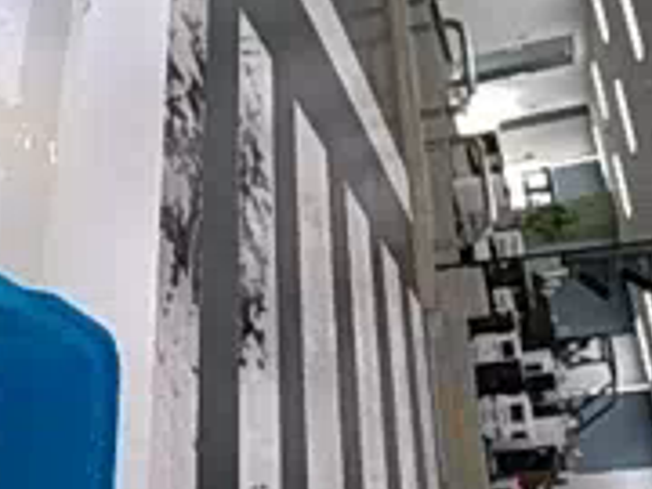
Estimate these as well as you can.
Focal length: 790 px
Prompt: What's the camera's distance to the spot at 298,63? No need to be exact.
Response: About 431 centimetres

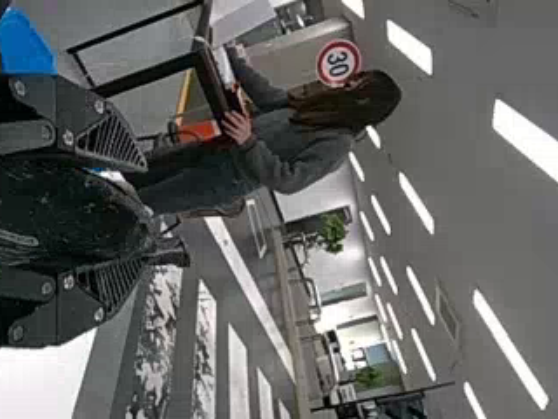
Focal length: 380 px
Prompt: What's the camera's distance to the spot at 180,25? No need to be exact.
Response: About 428 centimetres

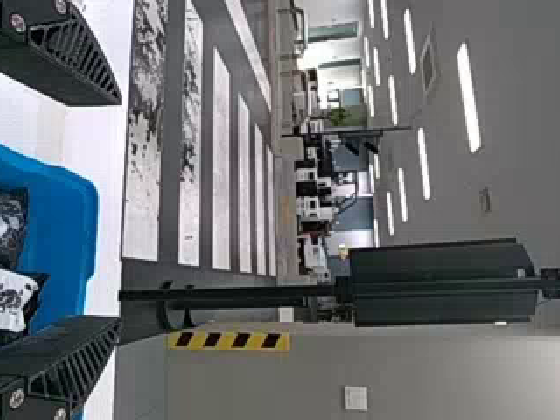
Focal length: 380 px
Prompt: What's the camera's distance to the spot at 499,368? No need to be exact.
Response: About 212 centimetres

